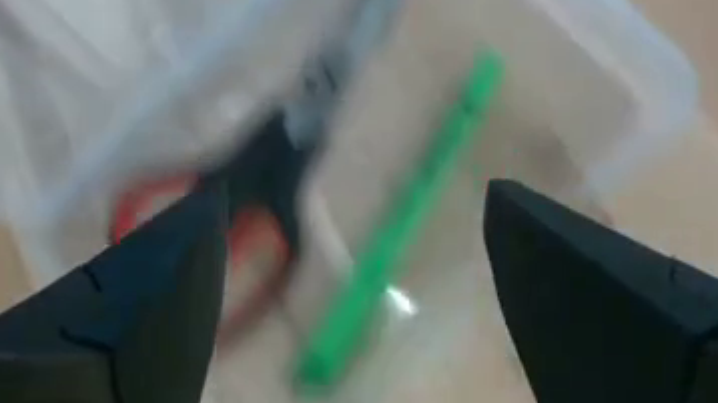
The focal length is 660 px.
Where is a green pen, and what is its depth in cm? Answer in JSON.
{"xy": [333, 345], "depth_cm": 23.9}
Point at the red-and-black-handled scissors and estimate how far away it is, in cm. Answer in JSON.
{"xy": [257, 177], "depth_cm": 25.1}
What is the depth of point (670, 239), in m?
0.215
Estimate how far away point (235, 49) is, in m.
0.271
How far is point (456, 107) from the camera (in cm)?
24.1
